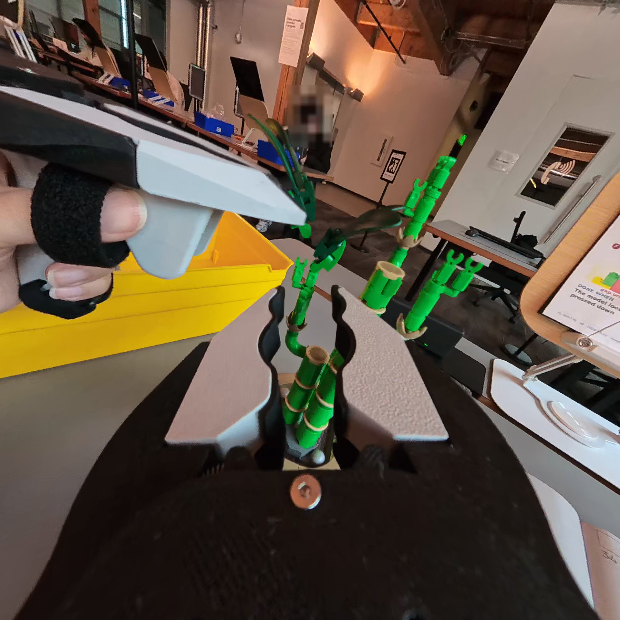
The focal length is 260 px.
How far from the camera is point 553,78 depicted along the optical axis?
9.823 ft

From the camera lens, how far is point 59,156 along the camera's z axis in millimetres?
81

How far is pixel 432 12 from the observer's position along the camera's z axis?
3927 mm

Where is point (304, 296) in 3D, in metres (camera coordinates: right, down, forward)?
(-0.003, -0.007, 0.145)

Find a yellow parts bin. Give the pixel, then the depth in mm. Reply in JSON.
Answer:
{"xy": [168, 302], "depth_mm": 251}

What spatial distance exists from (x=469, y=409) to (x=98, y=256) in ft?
0.447

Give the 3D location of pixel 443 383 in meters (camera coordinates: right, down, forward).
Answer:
(0.040, 0.022, 0.077)

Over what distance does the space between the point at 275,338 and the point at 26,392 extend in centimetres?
24.1

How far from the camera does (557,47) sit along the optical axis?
9.552 feet

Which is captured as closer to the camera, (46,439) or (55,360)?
(46,439)

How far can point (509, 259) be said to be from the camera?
1.305 meters

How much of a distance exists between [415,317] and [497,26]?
22.799 feet

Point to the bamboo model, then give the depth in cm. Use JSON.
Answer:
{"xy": [308, 399], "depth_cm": 18.2}

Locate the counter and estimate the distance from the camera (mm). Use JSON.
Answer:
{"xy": [84, 419], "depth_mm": 205}

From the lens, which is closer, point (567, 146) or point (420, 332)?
point (420, 332)

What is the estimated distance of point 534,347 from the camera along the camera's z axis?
2468mm

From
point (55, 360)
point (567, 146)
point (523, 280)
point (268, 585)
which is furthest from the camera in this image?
point (567, 146)

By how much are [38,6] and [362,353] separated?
8152mm

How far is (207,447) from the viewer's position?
6.2cm

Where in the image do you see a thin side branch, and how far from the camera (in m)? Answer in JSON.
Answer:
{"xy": [303, 292], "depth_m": 0.145}

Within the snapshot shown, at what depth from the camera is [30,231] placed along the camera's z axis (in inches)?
3.74
